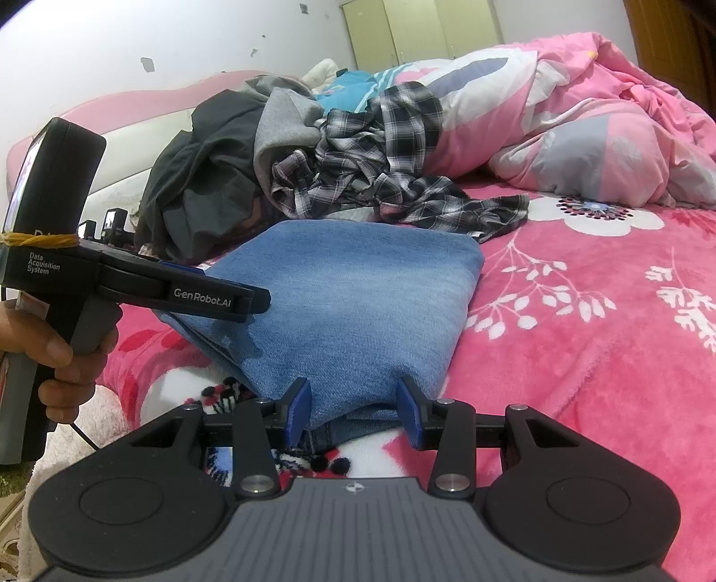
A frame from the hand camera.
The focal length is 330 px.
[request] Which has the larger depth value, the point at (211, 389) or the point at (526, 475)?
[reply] The point at (211, 389).
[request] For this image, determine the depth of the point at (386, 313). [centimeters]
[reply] 21 cm.
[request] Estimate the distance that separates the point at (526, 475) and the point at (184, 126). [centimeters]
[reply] 143 cm.
